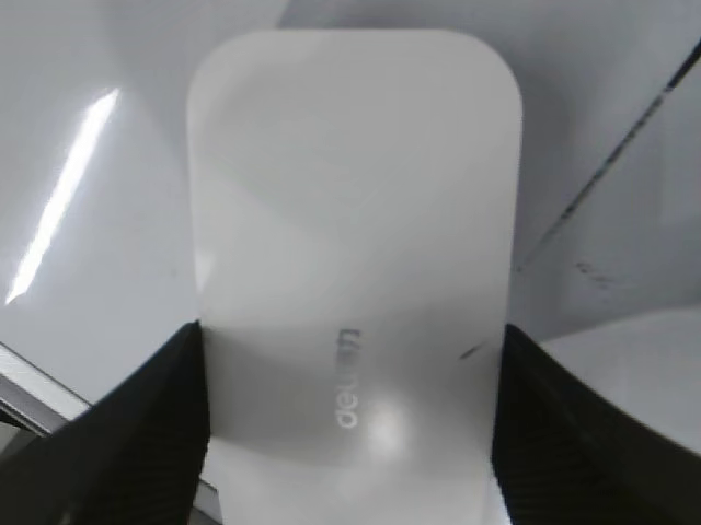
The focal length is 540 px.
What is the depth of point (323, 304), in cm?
10.2
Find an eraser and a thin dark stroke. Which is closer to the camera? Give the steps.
Eraser: pixel (351, 242), depth ≈ 9.9 cm
Thin dark stroke: pixel (625, 142), depth ≈ 12.5 cm
Comparison: 9.9 < 12.5
Closer to the camera: eraser
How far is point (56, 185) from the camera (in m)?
0.170
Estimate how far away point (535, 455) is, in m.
0.091
